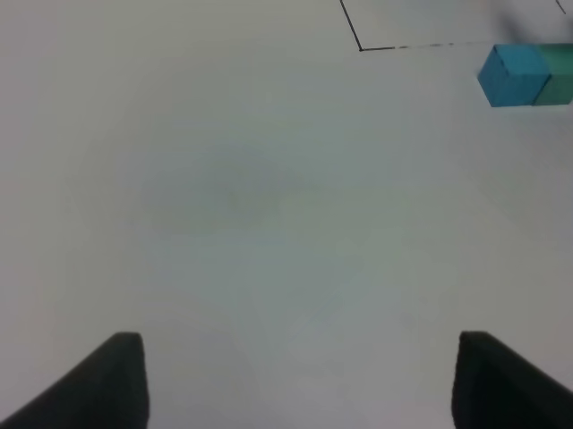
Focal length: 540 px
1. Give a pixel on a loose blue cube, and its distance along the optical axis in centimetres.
<514, 75>, 44 cm
